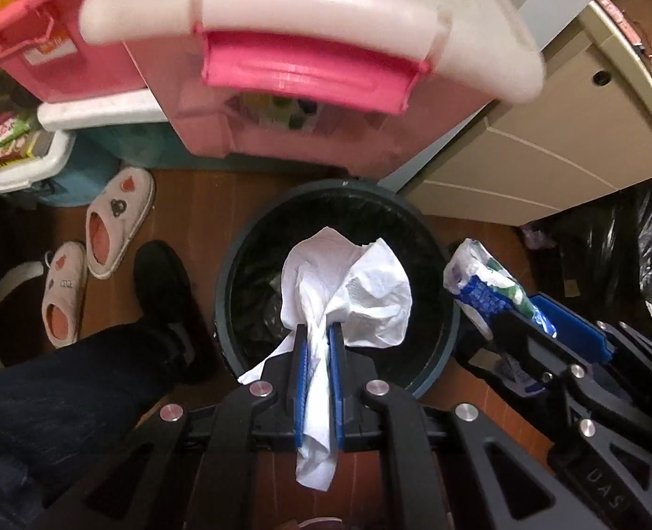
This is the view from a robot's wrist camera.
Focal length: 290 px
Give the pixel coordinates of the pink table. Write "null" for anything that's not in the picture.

null

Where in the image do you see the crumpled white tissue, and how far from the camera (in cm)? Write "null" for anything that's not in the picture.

[357, 288], 11.0 centimetres

